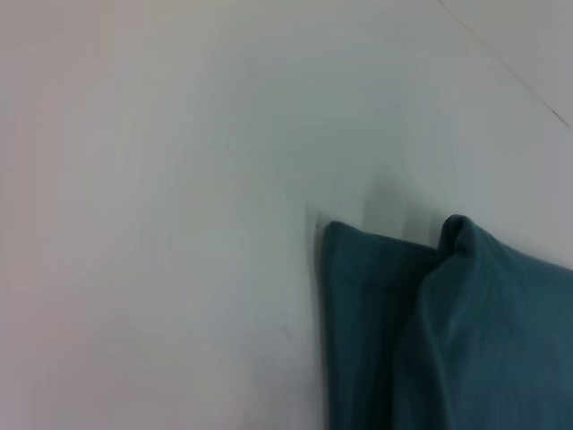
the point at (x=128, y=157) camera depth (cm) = 17.9
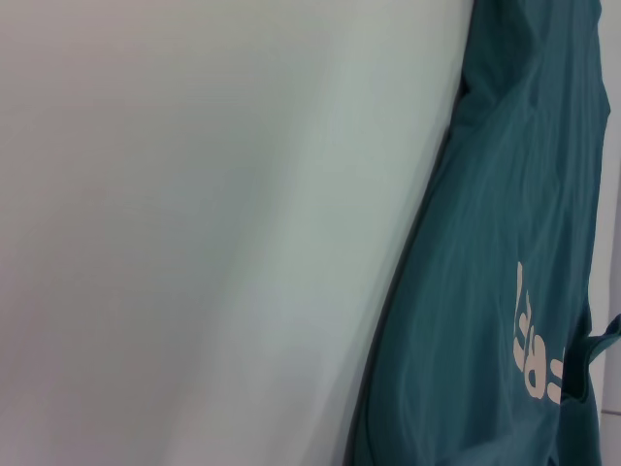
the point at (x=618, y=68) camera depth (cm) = 98.1
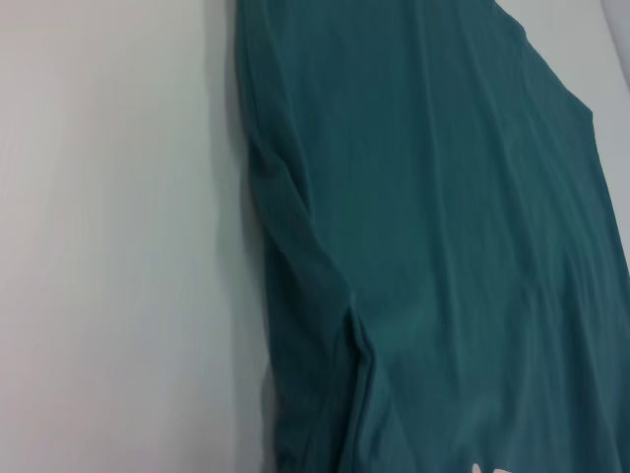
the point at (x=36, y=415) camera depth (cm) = 16.2
